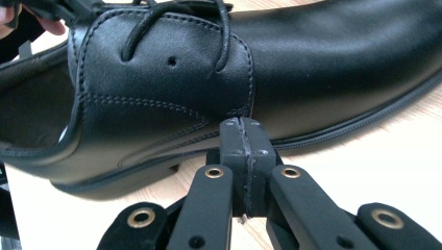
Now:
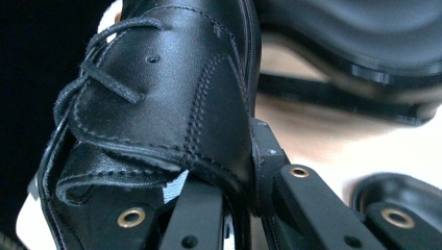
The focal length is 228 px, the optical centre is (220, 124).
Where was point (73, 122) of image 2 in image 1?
moved
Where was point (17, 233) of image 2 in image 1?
out of view
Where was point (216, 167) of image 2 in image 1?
moved
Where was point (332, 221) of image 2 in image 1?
on the gripper
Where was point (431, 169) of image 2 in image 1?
out of view
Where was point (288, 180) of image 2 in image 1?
on the gripper
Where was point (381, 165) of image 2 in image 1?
out of view
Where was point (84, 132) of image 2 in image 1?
moved
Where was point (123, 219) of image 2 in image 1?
on the gripper
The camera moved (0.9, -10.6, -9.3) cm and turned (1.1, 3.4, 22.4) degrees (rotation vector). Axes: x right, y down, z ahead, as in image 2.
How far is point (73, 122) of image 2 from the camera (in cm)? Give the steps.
Match in image 1: it moved, so can't triangulate
Depth by eye ≈ 7.0 cm
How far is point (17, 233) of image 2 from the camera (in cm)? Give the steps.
Match in image 1: out of view, so can't triangulate
Depth by eye ≈ 41.2 cm
